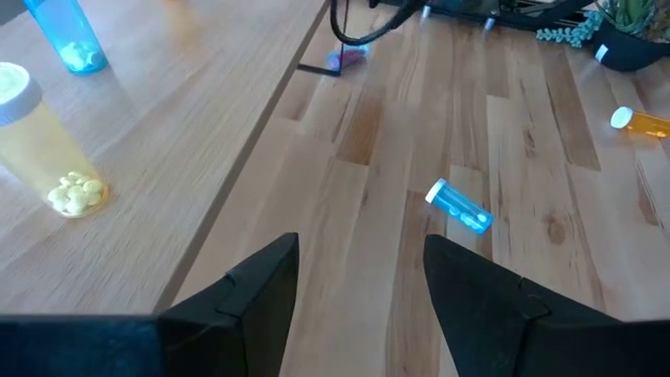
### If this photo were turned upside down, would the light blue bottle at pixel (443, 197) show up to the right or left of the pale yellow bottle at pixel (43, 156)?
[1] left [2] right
1

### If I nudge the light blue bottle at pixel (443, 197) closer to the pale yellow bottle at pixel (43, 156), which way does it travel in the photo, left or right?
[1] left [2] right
1

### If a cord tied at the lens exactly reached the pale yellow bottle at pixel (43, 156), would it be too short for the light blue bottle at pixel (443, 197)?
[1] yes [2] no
1

